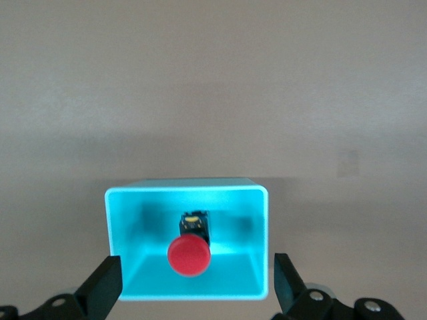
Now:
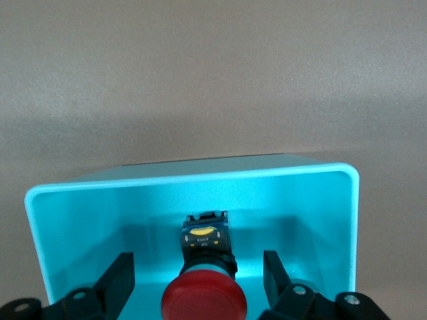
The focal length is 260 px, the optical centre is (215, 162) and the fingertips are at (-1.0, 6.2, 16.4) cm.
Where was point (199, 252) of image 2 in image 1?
[188, 231]
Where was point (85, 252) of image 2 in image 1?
[126, 227]
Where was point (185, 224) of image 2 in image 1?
[182, 216]
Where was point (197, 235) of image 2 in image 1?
[189, 221]
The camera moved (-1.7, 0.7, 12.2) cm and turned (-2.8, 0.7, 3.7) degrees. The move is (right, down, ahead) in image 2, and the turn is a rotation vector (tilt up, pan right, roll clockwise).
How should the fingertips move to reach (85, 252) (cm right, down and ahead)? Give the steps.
Same point in image 1: (126, 227)
Lens distortion: small
Corrected for the turn = (126, 227) rotated by (2.8, -0.7, -3.7) degrees = (127, 220)
Parallax in x = 127 - 85 = 42 px
Pixels from centre = 127 - 215 = -88 px
Depth = (focal length * move right - pixels from centre * move ahead) / parallax = (260 * (-1.7) - (-88) * 12.2) / 42 = (-442 - (-1073.6)) / 42 = 631.6 / 42 = 15.0 cm
Right of the camera = (x - centre x) * depth / focal length = (85 - 215) * 15.0 / 260 = -7.5 cm
Down from the camera = (y - centre y) * depth / focal length = (252 - 162) * 15.0 / 260 = 5.2 cm
From the fingertips = (right, down, depth) - fingertips = (-7.5, 5.2, 15.0) - (-1.0, 6.2, 16.4) = (-6.5, -1.0, -1.4) cm
Between the fingers? no
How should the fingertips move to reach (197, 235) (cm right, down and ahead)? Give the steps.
Same point in image 1: (189, 221)
Lens distortion: small, but the point shifts too little to triangulate reliably
Depth by eye: about 14.5 cm
Right of the camera = (x - centre x) * depth / focal length = (197 - 215) * 14.5 / 260 = -1.0 cm
Down from the camera = (y - centre y) * depth / focal length = (235 - 162) * 14.5 / 260 = 4.1 cm
From the fingertips = (right, down, depth) - fingertips = (-1.0, 4.1, 14.5) - (-1.0, 6.2, 16.4) = (0.0, -2.1, -1.9) cm
Between the fingers? no
